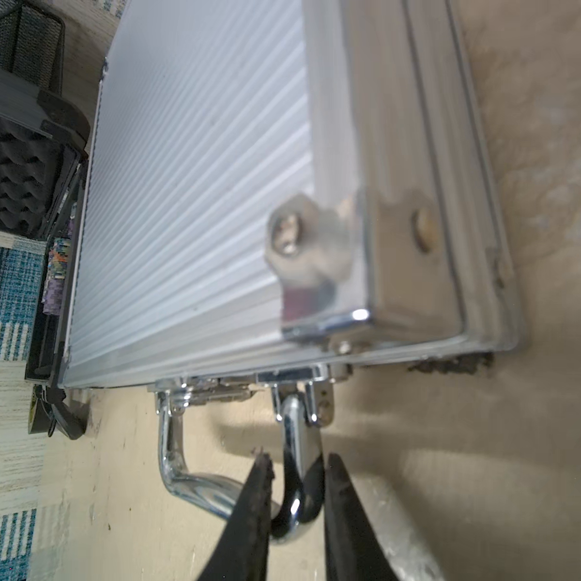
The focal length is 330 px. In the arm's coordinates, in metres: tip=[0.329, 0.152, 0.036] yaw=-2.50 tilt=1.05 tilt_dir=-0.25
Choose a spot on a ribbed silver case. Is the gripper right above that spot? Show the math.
Ribbed silver case: pixel (262, 101)
Where the gripper would land: (299, 474)
Offset right in the image ≈ 0.031 m, after correcting for the viewing angle (in raw pixels, the point is left of the landing spot)
Offset up in the image ≈ 0.077 m
Image right, in the arm's axes = (cos(yaw), sin(yaw)) = (cos(-2.50), sin(-2.50)) = (-0.801, -0.598)
Image up, in the arm's axes = (-sin(yaw), cos(yaw)) = (0.598, -0.801)
Move = offset right × image right + offset up × image up = 0.031 × (-0.801, -0.598) + 0.077 × (0.598, -0.801) = (0.021, -0.080) m
New position = tip + move = (0.329, 0.152) + (0.021, -0.080) = (0.350, 0.072) m
Distance to move = √(0.021² + (-0.080)²) = 0.083 m
Lined up (within 0.02 m)? 0.083 ≥ 0.02, so no
